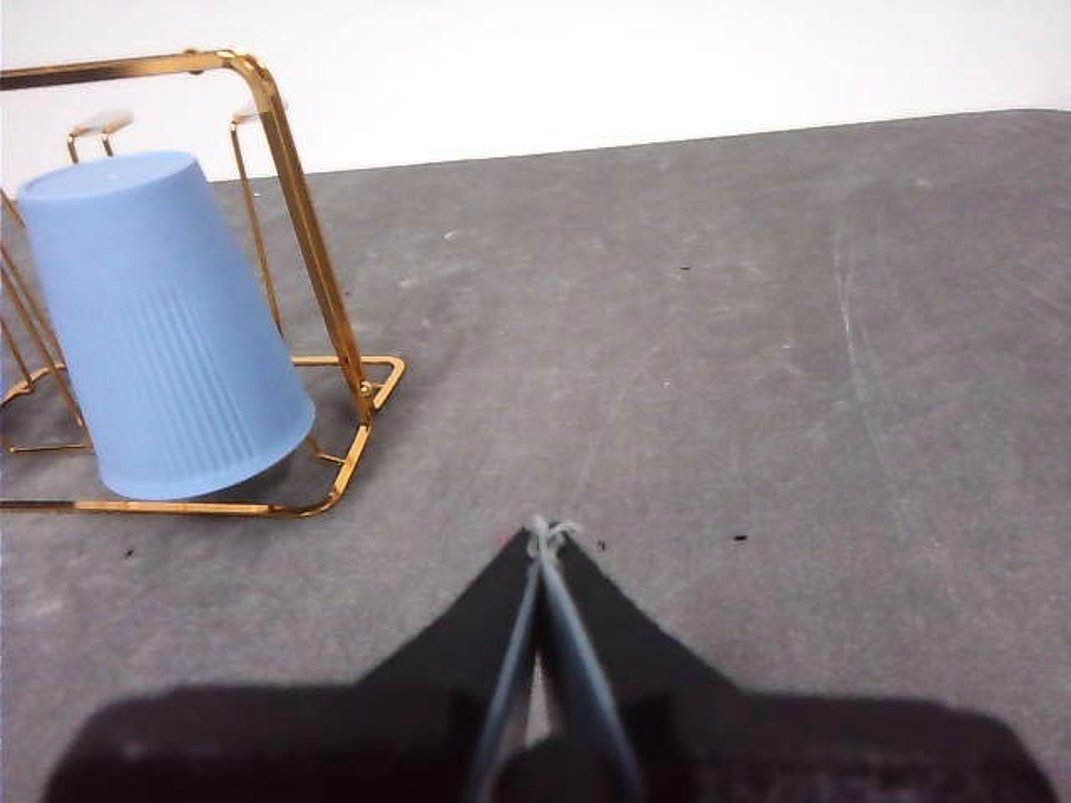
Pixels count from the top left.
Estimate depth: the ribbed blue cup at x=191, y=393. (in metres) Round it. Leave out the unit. 0.26
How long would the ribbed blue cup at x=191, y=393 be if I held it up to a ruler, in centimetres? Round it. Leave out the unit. 12
